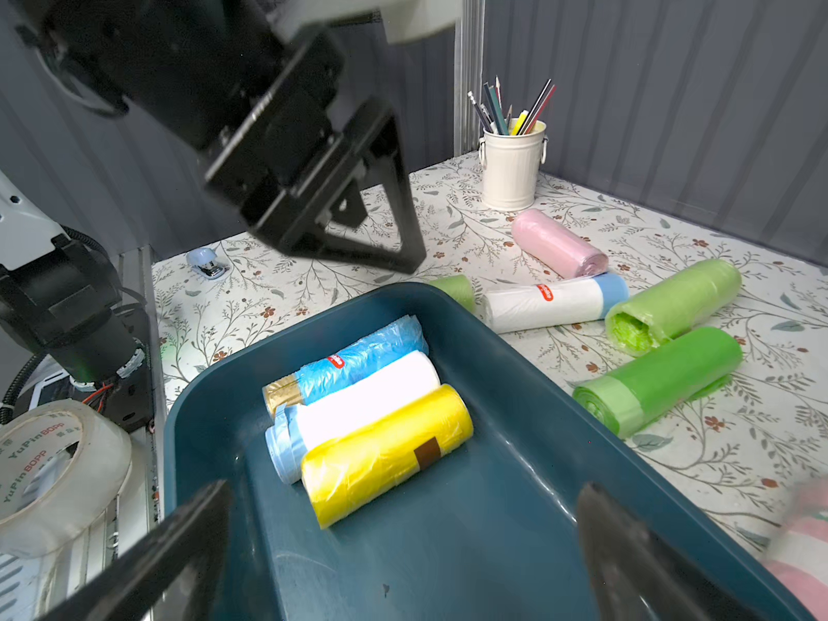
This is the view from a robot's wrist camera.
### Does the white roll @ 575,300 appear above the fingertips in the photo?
yes

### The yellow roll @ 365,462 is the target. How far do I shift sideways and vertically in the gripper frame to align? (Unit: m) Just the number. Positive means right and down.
[-0.031, 0.113]

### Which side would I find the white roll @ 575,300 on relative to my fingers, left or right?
right

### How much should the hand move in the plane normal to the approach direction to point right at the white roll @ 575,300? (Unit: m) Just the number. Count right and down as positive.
[0.174, 0.071]

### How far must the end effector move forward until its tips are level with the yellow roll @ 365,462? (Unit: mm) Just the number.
110

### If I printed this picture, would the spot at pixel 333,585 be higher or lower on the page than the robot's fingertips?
lower

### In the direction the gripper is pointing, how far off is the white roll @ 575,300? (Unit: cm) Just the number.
26.7

